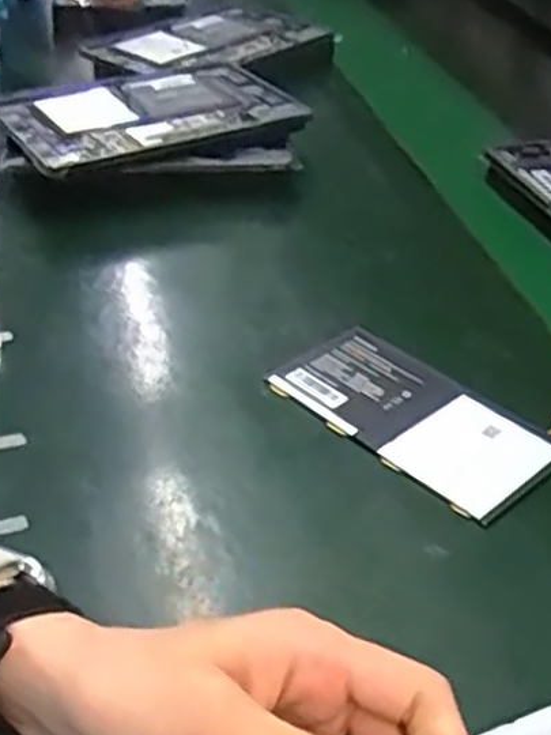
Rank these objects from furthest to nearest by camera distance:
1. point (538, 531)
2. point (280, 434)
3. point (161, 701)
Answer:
point (280, 434), point (538, 531), point (161, 701)

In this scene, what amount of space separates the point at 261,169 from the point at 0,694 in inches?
23.11

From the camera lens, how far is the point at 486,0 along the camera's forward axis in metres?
1.430

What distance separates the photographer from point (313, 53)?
3.520 feet

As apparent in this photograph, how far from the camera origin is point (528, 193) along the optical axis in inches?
31.63

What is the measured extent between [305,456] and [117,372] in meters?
0.151

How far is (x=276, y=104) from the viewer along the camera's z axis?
84.4 centimetres

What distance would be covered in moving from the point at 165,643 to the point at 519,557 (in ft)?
0.873

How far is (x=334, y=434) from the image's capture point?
541mm

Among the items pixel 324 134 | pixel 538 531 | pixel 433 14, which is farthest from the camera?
pixel 433 14

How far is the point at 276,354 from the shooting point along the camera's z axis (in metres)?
0.603

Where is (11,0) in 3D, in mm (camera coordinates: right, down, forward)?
(-305, -421, 1036)

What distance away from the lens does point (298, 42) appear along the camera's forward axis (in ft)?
3.489

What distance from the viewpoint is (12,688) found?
272 mm

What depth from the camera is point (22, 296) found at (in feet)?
2.138

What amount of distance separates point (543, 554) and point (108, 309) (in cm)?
35.4

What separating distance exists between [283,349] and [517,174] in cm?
33.0

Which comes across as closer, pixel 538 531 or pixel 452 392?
pixel 538 531

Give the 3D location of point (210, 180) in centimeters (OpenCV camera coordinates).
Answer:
(-5.8, -16.1, 78.1)

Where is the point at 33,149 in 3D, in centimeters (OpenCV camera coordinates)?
(-20.7, -18.5, 75.8)

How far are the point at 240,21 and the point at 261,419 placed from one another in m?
0.719

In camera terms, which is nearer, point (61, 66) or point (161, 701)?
point (161, 701)
